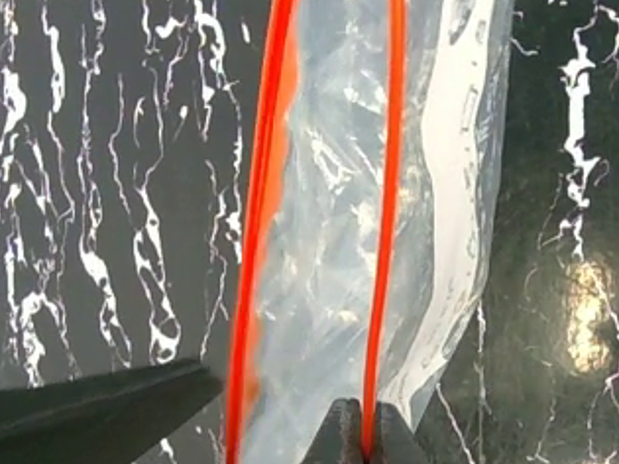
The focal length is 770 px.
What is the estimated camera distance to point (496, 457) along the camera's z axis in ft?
1.021

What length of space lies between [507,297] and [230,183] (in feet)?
0.551

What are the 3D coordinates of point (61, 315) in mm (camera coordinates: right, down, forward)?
(-162, 56, 517)

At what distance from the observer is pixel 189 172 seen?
434mm

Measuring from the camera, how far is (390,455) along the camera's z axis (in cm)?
10.9

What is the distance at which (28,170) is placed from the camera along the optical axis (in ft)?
1.769

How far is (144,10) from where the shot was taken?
459 millimetres

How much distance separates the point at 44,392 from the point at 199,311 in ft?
0.942

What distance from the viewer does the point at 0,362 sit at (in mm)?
570

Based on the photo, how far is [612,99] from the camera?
0.283m

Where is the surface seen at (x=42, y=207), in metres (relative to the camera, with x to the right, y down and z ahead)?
(-0.176, -0.015, 0.530)

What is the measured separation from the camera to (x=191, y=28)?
1.421 feet

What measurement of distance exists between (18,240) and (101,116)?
123mm

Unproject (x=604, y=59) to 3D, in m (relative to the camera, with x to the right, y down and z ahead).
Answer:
(0.110, -0.064, 0.286)

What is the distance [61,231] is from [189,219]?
12.4 centimetres

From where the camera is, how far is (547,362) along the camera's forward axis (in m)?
0.297

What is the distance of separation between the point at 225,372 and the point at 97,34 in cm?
22.0

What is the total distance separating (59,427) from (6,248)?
451mm

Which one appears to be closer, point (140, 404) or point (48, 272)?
point (140, 404)
